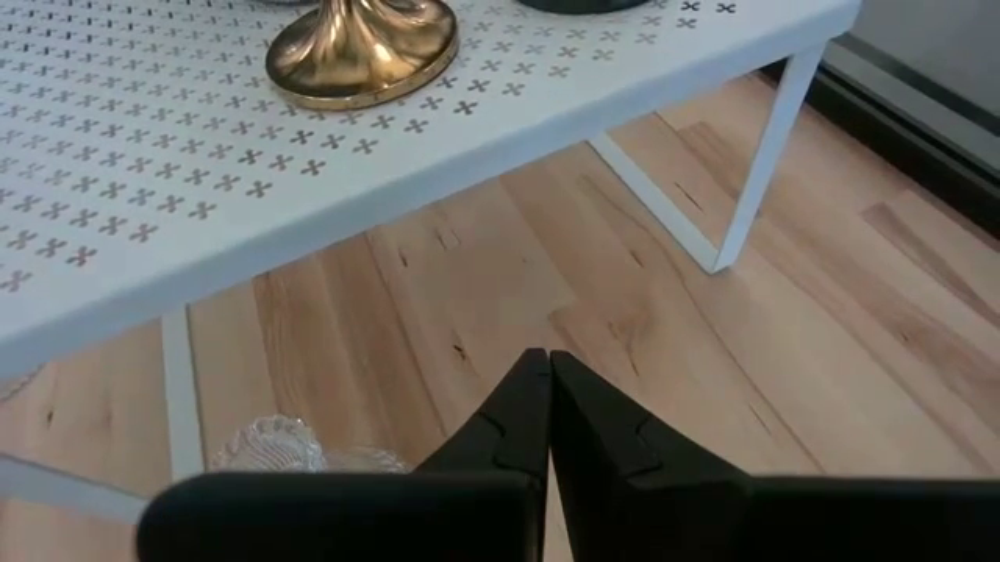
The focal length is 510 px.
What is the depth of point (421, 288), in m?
0.30
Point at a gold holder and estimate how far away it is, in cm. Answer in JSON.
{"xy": [363, 49], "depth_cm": 15.3}
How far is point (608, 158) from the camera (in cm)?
34.9
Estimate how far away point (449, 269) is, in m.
0.31
